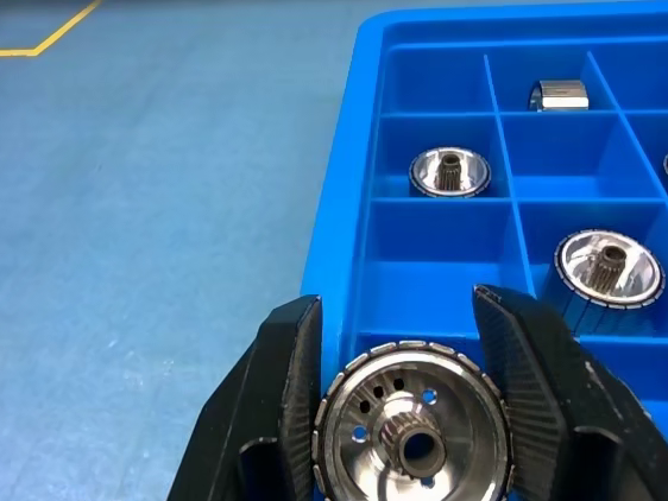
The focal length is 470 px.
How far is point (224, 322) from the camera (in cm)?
19.9
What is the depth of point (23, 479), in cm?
15.8
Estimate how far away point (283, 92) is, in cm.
32.4
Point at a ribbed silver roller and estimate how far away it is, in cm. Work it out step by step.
Pixel: (411, 438)
Endpoints: (314, 431), (508, 431)
Size in the image = 508 - 314 = 194 px
Physical size ≈ 3.6 cm
Distance = focal length × physical size / size in the image = 470 × 3.6 / 194 = 8.7 cm
